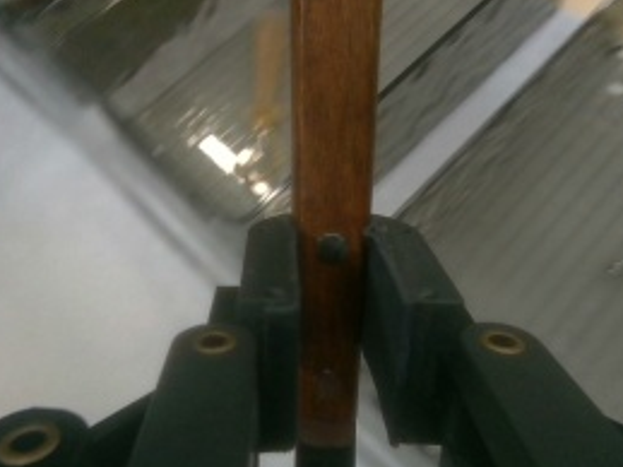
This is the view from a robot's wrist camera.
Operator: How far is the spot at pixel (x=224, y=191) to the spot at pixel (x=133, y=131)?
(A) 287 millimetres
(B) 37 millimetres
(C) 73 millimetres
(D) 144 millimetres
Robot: C
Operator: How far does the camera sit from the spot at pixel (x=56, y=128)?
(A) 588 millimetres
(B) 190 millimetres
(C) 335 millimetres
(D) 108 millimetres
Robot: C
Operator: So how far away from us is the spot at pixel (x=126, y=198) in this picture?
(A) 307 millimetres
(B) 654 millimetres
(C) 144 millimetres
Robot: A
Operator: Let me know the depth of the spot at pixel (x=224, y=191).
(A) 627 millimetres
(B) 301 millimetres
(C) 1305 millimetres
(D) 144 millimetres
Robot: B
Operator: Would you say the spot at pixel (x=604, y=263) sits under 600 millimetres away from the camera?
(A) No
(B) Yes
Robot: B
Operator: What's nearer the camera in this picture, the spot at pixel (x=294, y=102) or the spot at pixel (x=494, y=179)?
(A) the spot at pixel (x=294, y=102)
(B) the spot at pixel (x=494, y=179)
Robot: A
